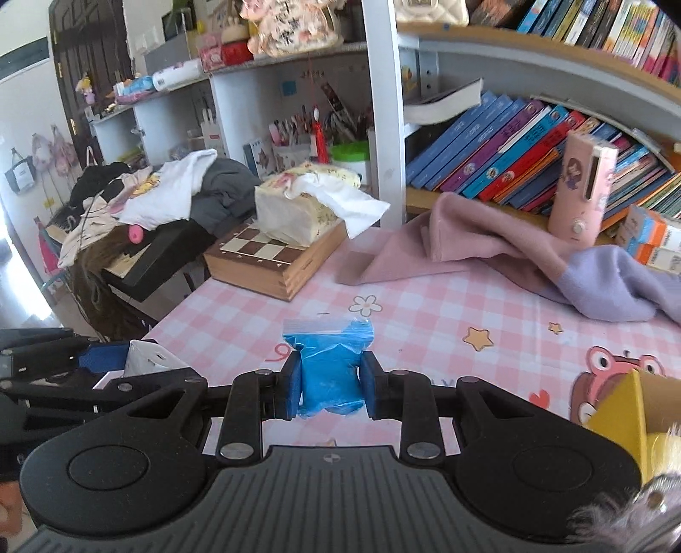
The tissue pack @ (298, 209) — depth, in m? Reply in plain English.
In camera coordinates, the tissue pack @ (298, 209) has a depth of 0.364 metres.
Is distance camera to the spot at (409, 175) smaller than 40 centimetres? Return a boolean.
false
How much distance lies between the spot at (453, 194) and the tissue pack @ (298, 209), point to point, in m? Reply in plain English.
The actual distance between the spot at (453, 194) and the tissue pack @ (298, 209) is close to 0.221 metres.
